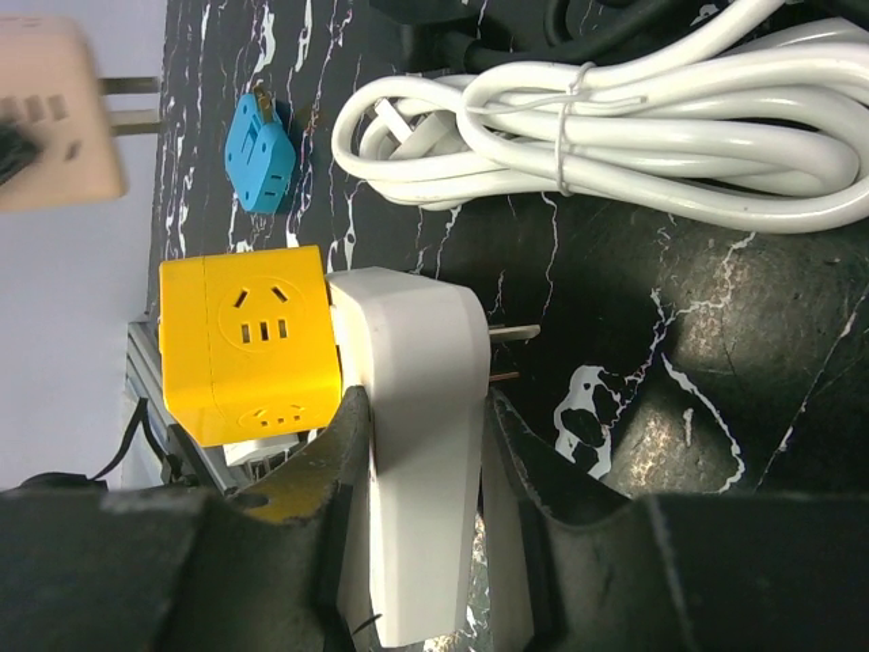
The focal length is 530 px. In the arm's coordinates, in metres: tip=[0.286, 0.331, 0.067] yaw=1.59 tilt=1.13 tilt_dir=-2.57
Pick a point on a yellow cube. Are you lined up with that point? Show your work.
Yellow cube: pixel (251, 372)
Spot straight below the gripper: (433, 401)
Offset right in the image ≈ -0.069 m
Offset up in the image ≈ 0.005 m
Image right, in the arm's axes = (cos(yaw), sin(yaw)) = (cos(1.59), sin(1.59)) = (-0.019, 1.000)
Image up, in the arm's axes = (-sin(yaw), cos(yaw)) = (-1.000, -0.019)
Move = offset right × image right + offset up × image up = -0.069 × (-0.019, 1.000) + 0.005 × (-1.000, -0.019) = (-0.004, -0.069) m
Goal = tip + move = (0.286, 0.331) + (-0.004, -0.069) = (0.282, 0.262) m
Distance to move = √((-0.004)² + (-0.069)²) = 0.069 m
Lined up (within 0.02 m)? 0.069 ≥ 0.02, so no
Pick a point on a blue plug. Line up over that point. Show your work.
Blue plug: pixel (261, 155)
Spot straight below the gripper: (433, 401)
Offset right in the image ≈ -0.195 m
Offset up in the image ≈ 0.127 m
Image right, in the arm's axes = (cos(yaw), sin(yaw)) = (cos(1.59), sin(1.59)) = (-0.019, 1.000)
Image up, in the arm's axes = (-sin(yaw), cos(yaw)) = (-1.000, -0.019)
Move = offset right × image right + offset up × image up = -0.195 × (-0.019, 1.000) + 0.127 × (-1.000, -0.019) = (-0.123, -0.197) m
Goal = tip + move = (0.286, 0.331) + (-0.123, -0.197) = (0.163, 0.134) m
Distance to move = √((-0.123)² + (-0.197)²) = 0.232 m
Lined up before moving (within 0.02 m)? 0.232 ≥ 0.02, so no
